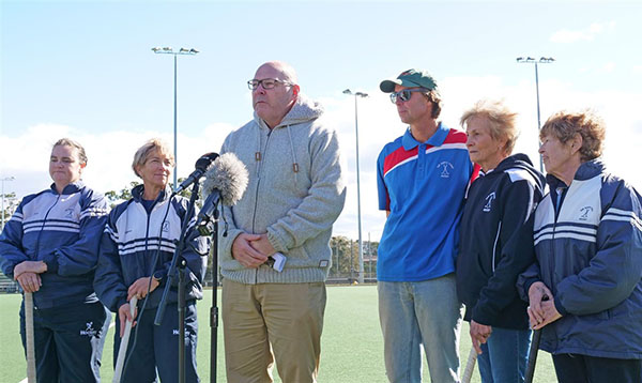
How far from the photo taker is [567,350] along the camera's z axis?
2.99m

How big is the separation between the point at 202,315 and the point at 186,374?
808 centimetres

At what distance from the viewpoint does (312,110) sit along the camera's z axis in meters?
3.91

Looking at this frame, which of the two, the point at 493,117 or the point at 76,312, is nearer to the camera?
the point at 493,117

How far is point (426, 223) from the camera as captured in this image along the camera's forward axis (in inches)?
144

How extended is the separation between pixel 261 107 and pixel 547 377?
3.49 metres

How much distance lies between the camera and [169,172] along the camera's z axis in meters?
4.50

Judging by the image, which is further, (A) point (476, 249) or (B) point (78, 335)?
(B) point (78, 335)

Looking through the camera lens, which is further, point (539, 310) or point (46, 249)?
point (46, 249)

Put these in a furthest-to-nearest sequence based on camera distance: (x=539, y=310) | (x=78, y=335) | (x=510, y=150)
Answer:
(x=78, y=335) → (x=510, y=150) → (x=539, y=310)

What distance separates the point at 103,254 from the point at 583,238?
3123 millimetres

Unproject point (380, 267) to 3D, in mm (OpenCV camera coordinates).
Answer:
(361, 465, 3803)

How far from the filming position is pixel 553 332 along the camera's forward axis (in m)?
3.09

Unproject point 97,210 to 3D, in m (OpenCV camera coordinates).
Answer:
(-1.69, 0.14, 4.74)

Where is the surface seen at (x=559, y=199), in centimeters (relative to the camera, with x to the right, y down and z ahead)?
(122, 4, 319)

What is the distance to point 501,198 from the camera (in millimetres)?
3354

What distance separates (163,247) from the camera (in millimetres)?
4219

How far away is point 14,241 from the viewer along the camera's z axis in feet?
15.6

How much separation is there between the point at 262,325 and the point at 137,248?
1.13 metres

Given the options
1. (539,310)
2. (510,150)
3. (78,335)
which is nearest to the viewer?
(539,310)

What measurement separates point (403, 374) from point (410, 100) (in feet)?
5.42

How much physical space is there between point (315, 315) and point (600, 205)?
164cm

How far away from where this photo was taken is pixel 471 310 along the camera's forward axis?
342cm
